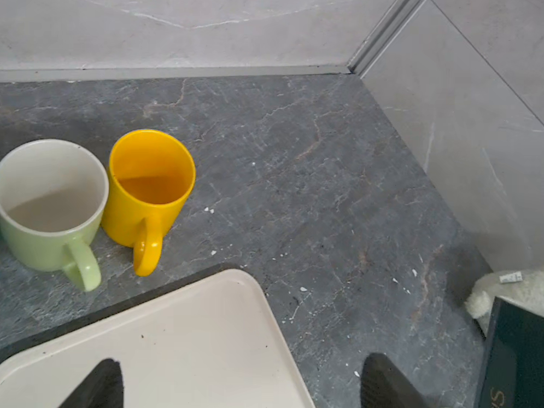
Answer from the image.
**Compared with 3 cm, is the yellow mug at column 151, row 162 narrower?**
No.

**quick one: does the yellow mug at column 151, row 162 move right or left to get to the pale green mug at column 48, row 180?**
Left.

